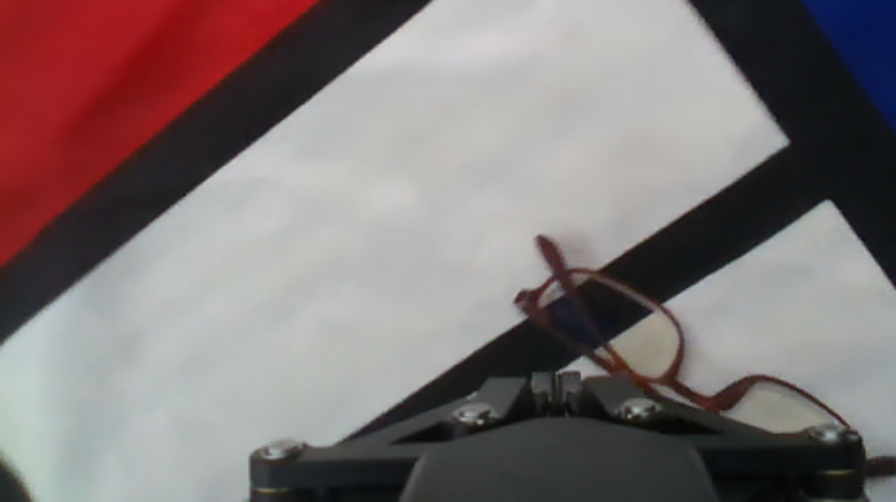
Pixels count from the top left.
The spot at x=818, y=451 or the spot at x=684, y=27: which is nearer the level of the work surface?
the spot at x=684, y=27
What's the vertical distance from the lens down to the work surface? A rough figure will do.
approx. 10 inches
